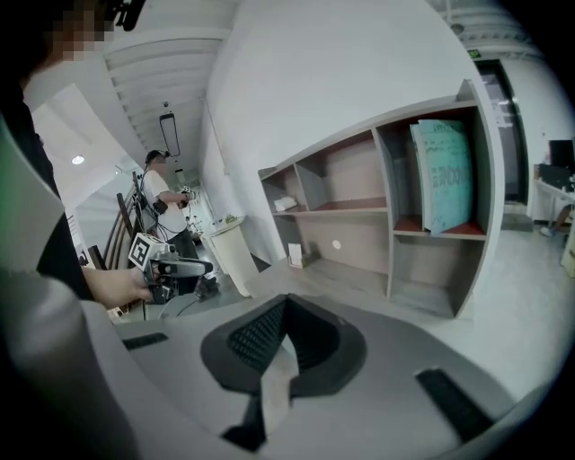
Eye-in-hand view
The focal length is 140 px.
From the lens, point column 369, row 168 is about 41.3 centimeters away.
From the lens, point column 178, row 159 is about 272.6 centimeters away.
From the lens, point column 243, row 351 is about 6.1 centimeters away.
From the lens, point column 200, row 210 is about 421.7 centimeters away.
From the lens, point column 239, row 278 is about 127.5 centimeters away.
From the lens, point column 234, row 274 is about 126.2 centimeters away.
